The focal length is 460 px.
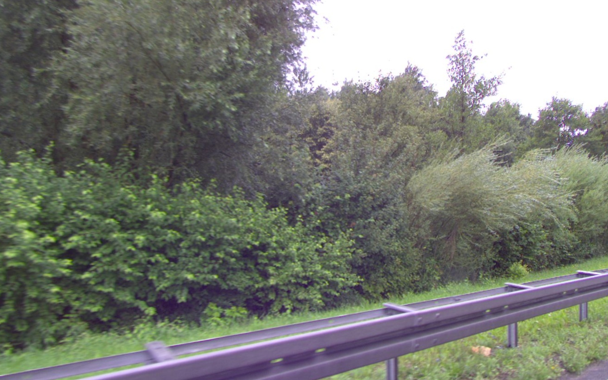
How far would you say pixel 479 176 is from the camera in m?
11.1

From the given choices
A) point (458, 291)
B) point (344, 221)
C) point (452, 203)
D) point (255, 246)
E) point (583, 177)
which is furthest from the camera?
point (583, 177)

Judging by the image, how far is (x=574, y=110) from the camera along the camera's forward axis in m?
32.2

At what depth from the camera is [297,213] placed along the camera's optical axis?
9.75m

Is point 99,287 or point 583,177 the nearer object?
point 99,287

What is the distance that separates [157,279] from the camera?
24.0 ft

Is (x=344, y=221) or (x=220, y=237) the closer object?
(x=220, y=237)

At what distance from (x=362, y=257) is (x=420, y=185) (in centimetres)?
275

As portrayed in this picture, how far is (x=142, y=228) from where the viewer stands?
7528mm

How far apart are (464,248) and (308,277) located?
514 centimetres

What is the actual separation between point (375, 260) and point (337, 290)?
128 centimetres

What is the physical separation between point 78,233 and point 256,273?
307cm

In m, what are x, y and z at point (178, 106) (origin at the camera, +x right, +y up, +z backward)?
(-2.08, 1.32, -7.76)

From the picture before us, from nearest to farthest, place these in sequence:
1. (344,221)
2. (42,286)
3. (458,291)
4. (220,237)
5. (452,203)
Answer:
1. (42,286)
2. (220,237)
3. (458,291)
4. (344,221)
5. (452,203)

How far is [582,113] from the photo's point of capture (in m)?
30.8

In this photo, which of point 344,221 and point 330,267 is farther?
point 344,221

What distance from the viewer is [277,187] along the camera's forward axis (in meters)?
9.91

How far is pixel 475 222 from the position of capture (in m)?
12.5

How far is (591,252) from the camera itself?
1929 centimetres

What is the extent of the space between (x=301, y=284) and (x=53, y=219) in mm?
4596

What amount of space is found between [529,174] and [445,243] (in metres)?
2.99

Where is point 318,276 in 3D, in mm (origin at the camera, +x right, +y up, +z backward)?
(294, -1650, -8985)

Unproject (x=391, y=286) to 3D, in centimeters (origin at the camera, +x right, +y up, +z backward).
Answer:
(218, -231, -1118)
